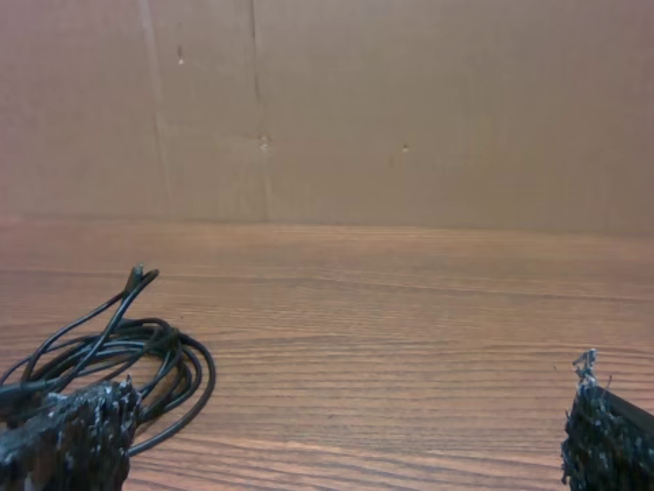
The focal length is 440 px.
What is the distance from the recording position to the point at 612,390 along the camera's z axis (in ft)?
1.081

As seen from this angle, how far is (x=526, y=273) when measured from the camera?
498 millimetres

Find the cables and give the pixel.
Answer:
(102,362)

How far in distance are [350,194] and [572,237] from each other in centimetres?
30.9

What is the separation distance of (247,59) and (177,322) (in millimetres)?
335

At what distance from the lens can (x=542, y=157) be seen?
0.556 meters

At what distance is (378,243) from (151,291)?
10.92 inches

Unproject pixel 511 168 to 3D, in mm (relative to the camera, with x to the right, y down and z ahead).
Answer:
(245, -102, 568)

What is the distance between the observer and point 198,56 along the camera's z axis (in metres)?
0.569

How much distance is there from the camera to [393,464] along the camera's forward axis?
284 mm

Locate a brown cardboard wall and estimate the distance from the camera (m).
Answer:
(334, 109), 0.571 m

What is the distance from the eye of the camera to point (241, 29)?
21.53 inches

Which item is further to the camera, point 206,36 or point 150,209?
point 150,209

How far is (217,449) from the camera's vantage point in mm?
303

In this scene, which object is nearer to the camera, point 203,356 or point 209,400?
point 209,400

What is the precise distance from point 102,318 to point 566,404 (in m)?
0.423

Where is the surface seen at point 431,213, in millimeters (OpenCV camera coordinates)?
(147, -45, 611)

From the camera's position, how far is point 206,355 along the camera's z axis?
0.384m

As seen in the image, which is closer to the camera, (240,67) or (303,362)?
(303,362)
